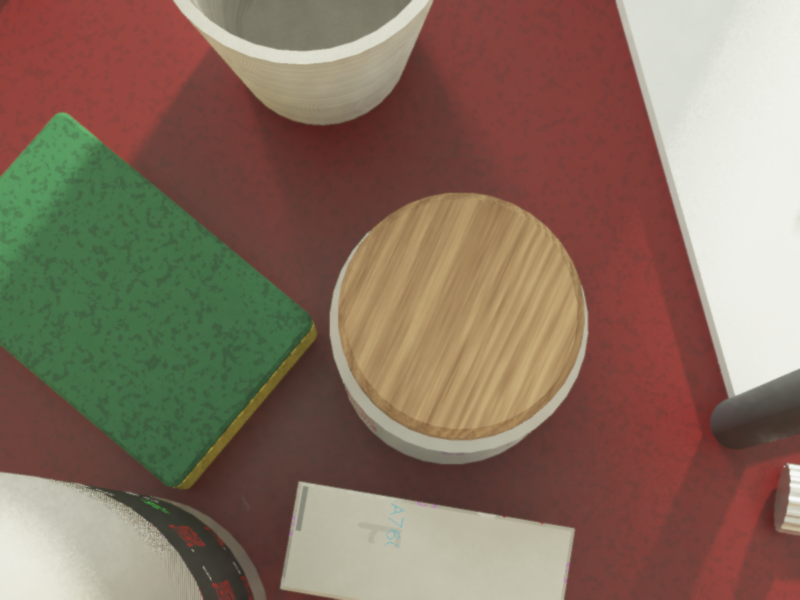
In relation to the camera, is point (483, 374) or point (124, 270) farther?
point (124, 270)

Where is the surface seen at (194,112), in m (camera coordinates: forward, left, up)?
(0.523, 0.060, 0.055)

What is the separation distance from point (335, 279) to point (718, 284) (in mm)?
109

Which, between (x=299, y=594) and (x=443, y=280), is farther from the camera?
(x=299, y=594)

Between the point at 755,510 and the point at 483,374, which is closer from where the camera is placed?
the point at 483,374

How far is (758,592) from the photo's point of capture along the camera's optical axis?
50.5cm

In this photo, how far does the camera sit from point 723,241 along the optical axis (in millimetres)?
508

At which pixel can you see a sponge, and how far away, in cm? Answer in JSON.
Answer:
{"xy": [135, 305], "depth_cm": 48.5}

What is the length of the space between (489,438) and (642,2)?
0.504ft

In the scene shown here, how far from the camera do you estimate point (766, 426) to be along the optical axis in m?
0.443

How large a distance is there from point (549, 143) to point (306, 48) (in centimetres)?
7.6

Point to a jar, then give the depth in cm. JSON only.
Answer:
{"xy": [458, 327], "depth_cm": 42.0}

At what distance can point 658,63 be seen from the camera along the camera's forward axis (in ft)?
1.690

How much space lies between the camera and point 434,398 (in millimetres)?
418

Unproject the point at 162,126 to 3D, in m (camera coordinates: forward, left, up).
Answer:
(0.523, 0.069, 0.051)

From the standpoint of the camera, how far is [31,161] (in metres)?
0.490

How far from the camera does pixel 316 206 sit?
520 mm

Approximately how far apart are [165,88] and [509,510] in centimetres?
15.8

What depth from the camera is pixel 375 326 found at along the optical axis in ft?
1.379
